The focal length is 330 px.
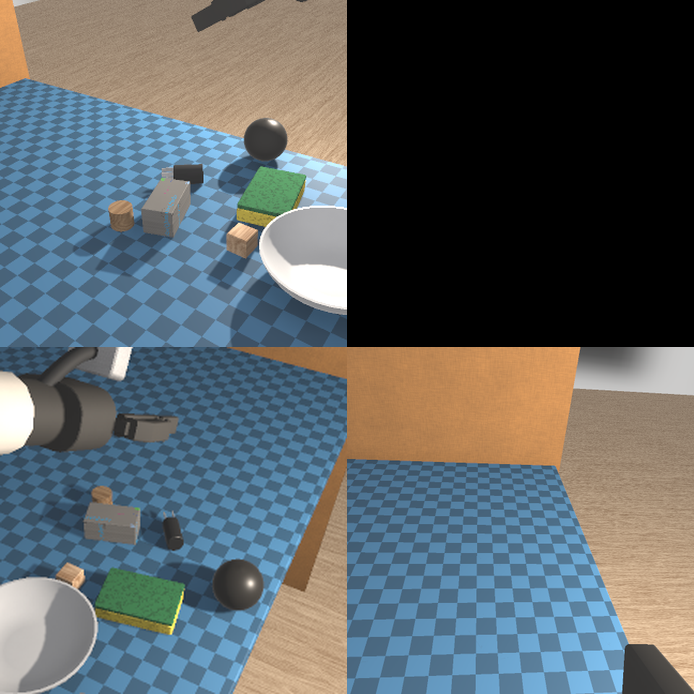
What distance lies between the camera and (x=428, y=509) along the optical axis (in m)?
0.609

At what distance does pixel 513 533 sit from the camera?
1.881 ft

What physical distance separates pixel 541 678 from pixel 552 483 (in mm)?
446

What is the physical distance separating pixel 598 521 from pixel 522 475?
1216mm

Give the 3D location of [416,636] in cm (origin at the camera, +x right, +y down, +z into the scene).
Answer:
(-12.2, 13.7, 39.2)

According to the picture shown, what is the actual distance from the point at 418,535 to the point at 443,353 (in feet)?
1.189

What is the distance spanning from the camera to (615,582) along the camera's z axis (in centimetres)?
149.7

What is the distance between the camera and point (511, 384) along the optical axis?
688 millimetres

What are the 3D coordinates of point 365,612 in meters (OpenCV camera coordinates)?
(-0.193, 0.115, 0.412)

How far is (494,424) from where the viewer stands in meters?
0.733

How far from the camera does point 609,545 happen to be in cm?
171.3

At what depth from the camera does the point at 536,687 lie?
1.168 ft

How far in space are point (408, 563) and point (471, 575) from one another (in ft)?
0.311

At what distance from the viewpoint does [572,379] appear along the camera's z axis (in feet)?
2.284

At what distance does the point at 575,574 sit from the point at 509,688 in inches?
7.97

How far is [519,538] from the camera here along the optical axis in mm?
563

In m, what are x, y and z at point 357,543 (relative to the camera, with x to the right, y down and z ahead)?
(-0.254, 0.036, 0.516)
